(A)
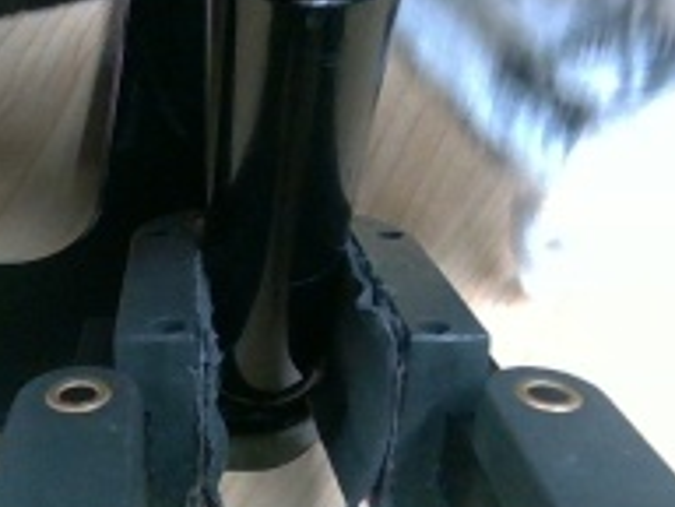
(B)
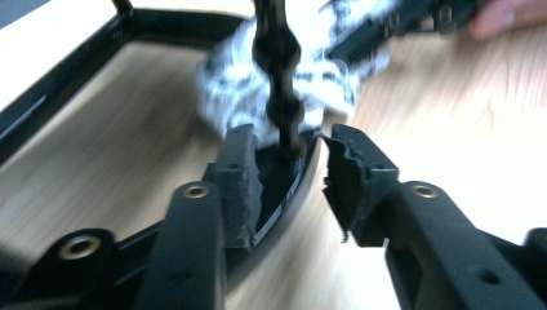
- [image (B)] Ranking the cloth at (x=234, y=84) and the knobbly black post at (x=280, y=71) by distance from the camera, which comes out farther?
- The cloth is deeper.
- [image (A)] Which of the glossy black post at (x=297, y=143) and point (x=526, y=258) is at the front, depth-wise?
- Pretty sure it's the glossy black post at (x=297, y=143).
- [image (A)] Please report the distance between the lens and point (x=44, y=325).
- Around 4.0 inches.
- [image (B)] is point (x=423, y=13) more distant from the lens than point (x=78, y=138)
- No.
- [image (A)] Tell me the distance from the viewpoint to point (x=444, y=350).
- 3.1 inches.
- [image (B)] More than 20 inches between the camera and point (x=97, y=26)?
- No.
